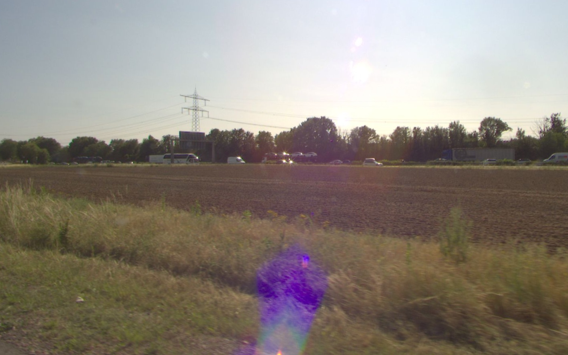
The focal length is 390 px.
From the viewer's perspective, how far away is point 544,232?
941 cm

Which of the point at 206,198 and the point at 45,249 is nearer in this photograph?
the point at 45,249

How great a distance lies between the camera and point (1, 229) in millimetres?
9558

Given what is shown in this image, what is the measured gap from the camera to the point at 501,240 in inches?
331

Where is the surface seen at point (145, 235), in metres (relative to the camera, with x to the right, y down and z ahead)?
(-2.36, 0.96, 7.10)

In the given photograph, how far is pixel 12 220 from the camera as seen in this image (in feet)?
30.9

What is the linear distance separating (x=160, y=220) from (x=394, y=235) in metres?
5.22

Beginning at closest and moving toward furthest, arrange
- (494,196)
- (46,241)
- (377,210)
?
(46,241) → (377,210) → (494,196)

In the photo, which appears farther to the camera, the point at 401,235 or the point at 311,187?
the point at 311,187

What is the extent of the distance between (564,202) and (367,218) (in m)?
10.9

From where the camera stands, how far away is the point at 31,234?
8430mm

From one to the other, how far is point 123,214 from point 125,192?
41.9 feet

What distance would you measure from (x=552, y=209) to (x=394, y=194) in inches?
290

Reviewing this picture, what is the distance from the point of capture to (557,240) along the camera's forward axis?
855 centimetres

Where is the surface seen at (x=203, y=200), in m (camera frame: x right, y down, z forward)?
(-3.26, 0.92, 16.71)

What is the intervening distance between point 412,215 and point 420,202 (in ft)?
13.4

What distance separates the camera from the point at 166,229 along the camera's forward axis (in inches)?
307

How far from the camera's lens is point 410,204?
15.3 m

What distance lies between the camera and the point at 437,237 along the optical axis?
8.86m

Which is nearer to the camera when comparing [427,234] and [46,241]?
[46,241]

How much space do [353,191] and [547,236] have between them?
42.2ft

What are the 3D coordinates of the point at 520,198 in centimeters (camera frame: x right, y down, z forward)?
(1178, 101, 1868)

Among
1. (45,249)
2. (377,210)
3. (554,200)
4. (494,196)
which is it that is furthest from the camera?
(494,196)
